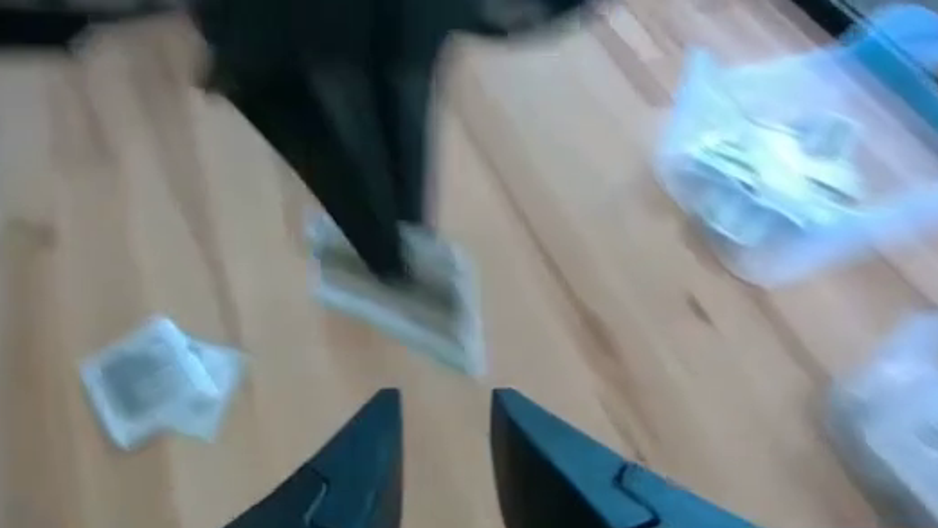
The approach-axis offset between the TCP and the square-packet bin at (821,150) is 32.5 centimeters.
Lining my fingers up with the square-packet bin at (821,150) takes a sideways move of 28.0 centimeters to the right.
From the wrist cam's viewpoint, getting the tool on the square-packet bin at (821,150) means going up.
